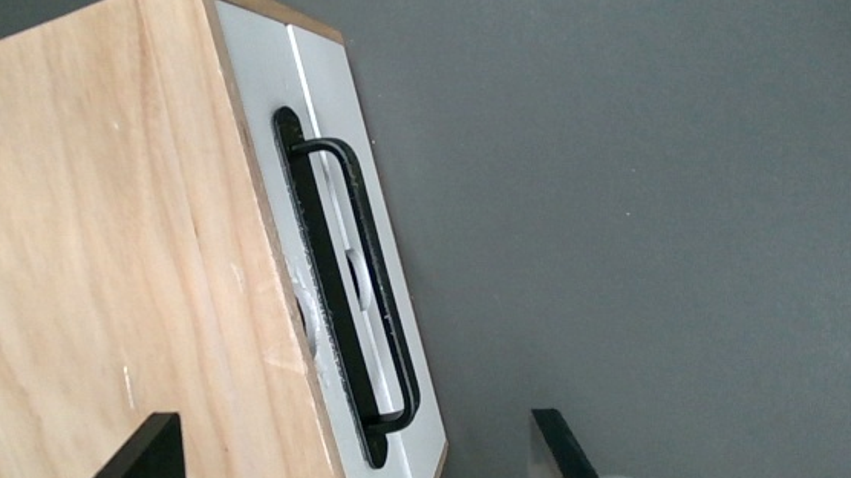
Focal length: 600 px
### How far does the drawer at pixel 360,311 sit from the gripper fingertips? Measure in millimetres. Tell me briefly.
The gap from the gripper tips to the drawer at pixel 360,311 is around 171 millimetres.

